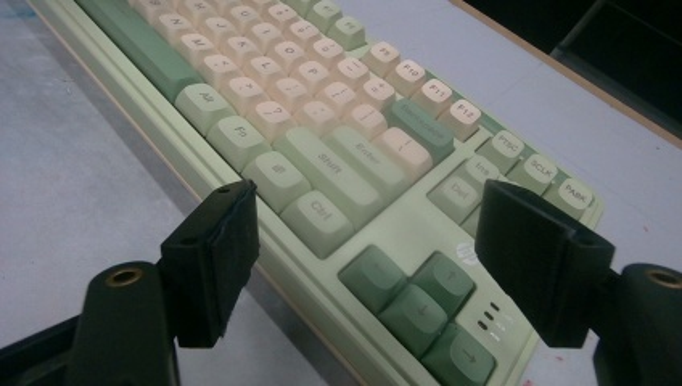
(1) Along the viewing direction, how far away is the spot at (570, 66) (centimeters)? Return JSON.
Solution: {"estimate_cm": 139.2}
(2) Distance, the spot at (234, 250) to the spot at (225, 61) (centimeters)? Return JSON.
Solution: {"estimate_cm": 11.8}
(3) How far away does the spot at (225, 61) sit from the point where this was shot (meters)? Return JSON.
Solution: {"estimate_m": 0.165}
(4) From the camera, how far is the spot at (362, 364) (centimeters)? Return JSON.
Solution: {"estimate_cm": 11.1}
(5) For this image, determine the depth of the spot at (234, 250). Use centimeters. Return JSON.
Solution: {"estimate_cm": 7.9}
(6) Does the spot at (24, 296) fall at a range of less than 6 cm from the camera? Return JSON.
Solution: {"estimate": false}
